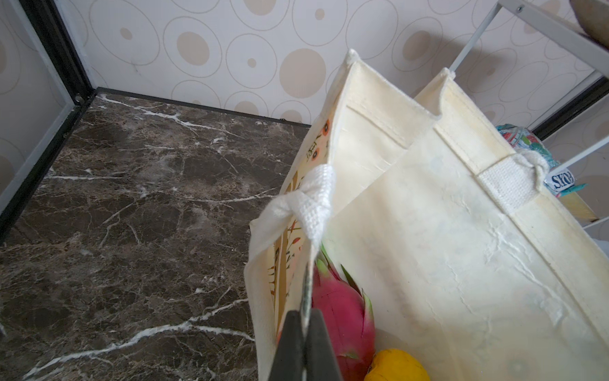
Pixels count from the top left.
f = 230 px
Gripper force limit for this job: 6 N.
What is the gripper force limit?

The gripper force limit is 6 N.

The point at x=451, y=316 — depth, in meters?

approximately 0.232 m

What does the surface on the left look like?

Dark brown marble with white veins

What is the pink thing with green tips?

A dragon fruit

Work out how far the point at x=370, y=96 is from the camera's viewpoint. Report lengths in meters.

approximately 0.151 m

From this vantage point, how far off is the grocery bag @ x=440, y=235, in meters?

approximately 0.220 m

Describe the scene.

A cream bag with knotted handles stands open, with a pink fruit and something yellow inside. Behind it are a dark marbled surface and a pale wall patterned with circles. A white rack holding a colourful packet is partly visible on the right.

